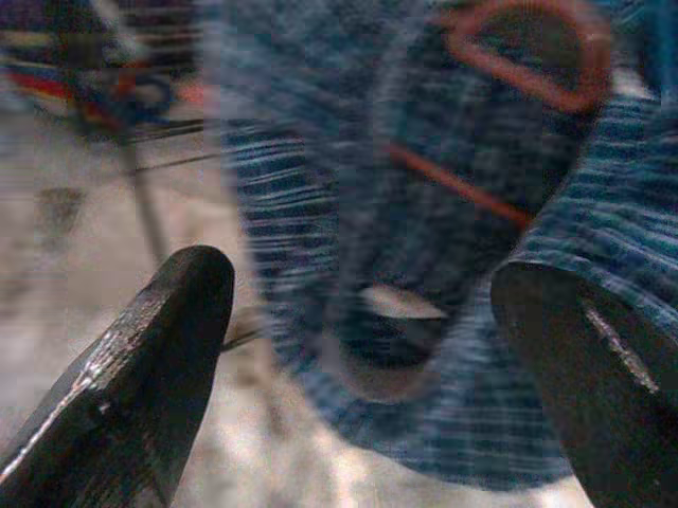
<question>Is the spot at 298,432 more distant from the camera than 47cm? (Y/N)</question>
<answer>Y</answer>
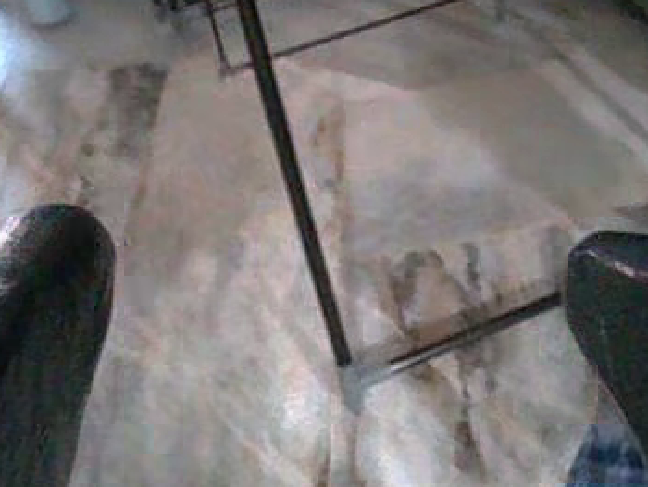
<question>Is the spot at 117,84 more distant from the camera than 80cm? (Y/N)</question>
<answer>Y</answer>
